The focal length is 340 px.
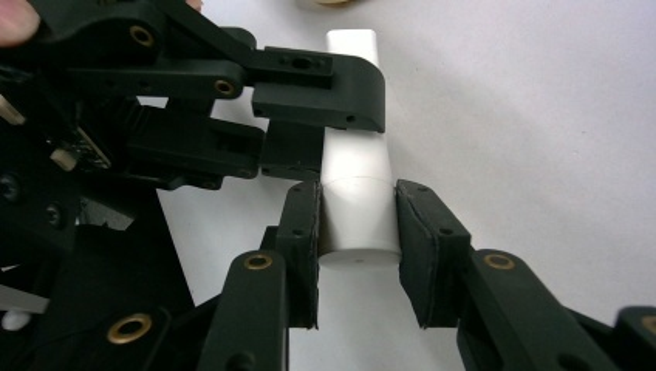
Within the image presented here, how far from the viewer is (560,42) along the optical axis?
159 millimetres

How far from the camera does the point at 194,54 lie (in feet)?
0.318

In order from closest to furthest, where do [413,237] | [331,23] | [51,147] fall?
1. [413,237]
2. [51,147]
3. [331,23]

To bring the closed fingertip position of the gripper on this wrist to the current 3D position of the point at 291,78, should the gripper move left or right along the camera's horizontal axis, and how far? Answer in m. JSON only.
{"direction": "left", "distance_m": 0.018}

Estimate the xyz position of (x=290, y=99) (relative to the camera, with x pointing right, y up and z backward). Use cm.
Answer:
(-0.9, 2.1, -8.4)

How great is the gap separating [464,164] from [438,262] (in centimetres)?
10.3

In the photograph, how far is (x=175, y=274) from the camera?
29.8 cm

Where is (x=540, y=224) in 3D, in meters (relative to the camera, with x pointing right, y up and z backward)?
(0.087, -0.016, -0.136)

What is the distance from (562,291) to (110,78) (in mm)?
169

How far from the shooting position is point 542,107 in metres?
0.152

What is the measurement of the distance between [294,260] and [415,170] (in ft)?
0.373

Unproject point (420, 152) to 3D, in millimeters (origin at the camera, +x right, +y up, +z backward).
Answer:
(46, 16, -168)

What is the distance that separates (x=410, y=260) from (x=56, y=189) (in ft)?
0.404

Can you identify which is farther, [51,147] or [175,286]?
[175,286]

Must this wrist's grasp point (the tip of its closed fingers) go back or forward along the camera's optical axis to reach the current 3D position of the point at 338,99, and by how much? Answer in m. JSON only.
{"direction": "back", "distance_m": 0.029}

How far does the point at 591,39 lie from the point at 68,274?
0.395 meters

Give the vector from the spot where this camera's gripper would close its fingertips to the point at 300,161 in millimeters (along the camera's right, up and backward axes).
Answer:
(-19, 16, -16)

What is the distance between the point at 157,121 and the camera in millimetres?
132

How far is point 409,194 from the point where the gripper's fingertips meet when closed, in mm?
32

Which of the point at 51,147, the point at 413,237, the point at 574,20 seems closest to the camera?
the point at 413,237

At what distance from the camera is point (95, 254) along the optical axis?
311mm

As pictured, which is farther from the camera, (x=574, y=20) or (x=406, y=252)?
(x=574, y=20)

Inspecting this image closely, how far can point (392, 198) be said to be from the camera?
0.282 ft

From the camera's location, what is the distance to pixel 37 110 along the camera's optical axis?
4.00 inches

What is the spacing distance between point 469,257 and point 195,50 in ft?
0.293

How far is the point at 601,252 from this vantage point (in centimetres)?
12.5

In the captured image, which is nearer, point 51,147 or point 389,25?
point 51,147
